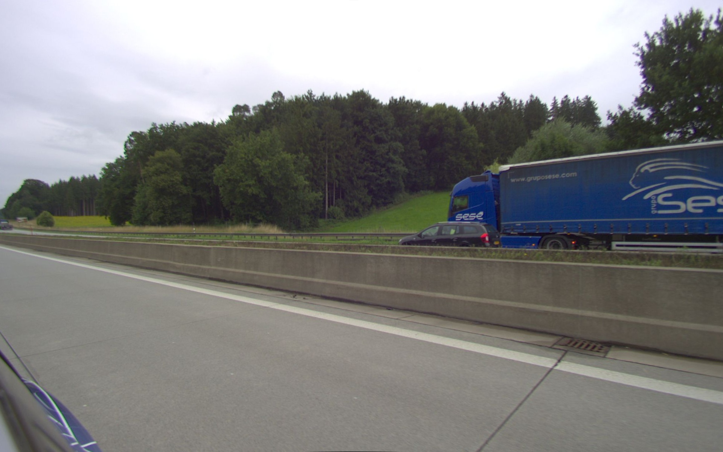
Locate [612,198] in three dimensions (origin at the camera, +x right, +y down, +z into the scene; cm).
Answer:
(992, -99, 1450)

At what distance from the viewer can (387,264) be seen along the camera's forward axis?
283 inches

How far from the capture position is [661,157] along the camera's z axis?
13.6m

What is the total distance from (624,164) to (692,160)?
1.94 meters

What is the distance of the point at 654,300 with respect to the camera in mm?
4559

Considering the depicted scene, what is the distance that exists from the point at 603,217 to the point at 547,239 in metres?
3.81

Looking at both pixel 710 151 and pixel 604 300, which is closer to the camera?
pixel 604 300

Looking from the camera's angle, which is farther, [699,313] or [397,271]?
[397,271]

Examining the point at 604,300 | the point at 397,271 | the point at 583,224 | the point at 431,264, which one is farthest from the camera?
the point at 583,224

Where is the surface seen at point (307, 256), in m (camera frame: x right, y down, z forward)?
(-1.12, 0.71, 8.70)

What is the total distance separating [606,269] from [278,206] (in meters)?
56.2

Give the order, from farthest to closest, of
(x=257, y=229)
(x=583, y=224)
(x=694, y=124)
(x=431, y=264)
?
(x=257, y=229) > (x=694, y=124) > (x=583, y=224) > (x=431, y=264)

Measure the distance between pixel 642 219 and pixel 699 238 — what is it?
173cm

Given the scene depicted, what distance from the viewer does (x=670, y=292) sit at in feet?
14.7

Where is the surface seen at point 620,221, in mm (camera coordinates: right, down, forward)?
(10107, -135, 14360)

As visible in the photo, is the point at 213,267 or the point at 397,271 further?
the point at 213,267

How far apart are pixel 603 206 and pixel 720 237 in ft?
11.6

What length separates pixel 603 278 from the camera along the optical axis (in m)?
4.91

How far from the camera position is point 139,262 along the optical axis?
601 inches

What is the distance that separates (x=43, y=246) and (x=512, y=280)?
111 ft

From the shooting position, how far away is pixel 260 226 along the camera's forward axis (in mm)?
57230

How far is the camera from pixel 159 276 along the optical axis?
1201 cm

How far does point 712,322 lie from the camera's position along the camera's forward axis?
423 centimetres
